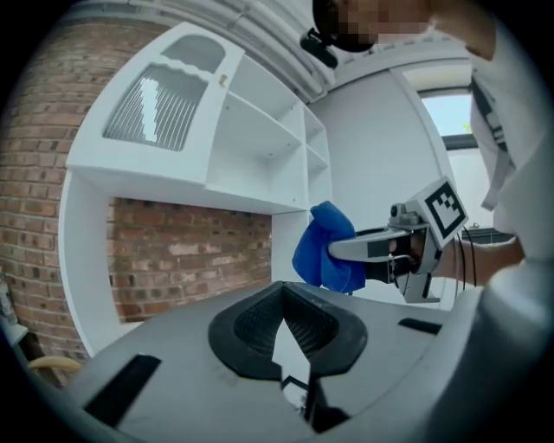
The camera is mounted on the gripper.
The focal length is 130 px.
Point 344,200 is at a depth of 102.2 centimetres.
The distance separating point 238,245 and point 344,200 is roughly 89.6 centimetres.
Judging by eye, point 343,116 is 102.0 centimetres from the camera.
From the viewpoint of this photo, point 230,194 is 30.1 centimetres away.
